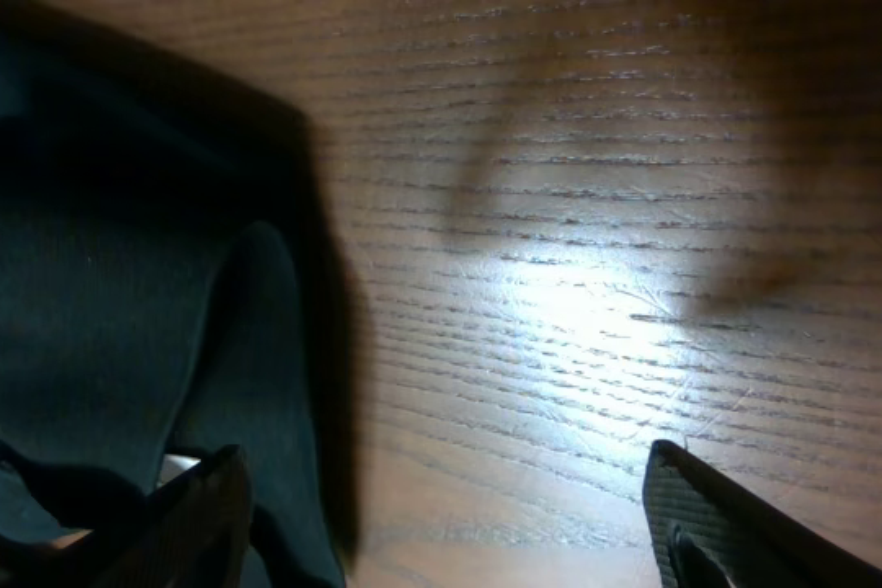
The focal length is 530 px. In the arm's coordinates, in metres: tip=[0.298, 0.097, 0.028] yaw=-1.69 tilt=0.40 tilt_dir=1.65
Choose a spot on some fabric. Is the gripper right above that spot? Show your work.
Fabric: at (116, 244)
Spot straight below the gripper: (512, 356)
Error right in the image ≈ -0.096 m
Error up in the image ≈ 0.024 m
Image right, in the arm's axes = (cos(yaw), sin(yaw)) = (cos(-1.69), sin(-1.69)) = (-0.119, -0.993)
Image up, in the arm's axes = (-sin(yaw), cos(yaw)) = (0.993, -0.119)
Move = error right × image right + error up × image up = -0.096 × (-0.119, -0.993) + 0.024 × (0.993, -0.119) = (0.035, 0.092) m
Goal = tip + move = (0.298, 0.097) + (0.035, 0.092) = (0.333, 0.189) m
Distance to move = √(0.035² + 0.092²) = 0.098 m
Lined up (within 0.02 m)? 0.098 ≥ 0.02, so no
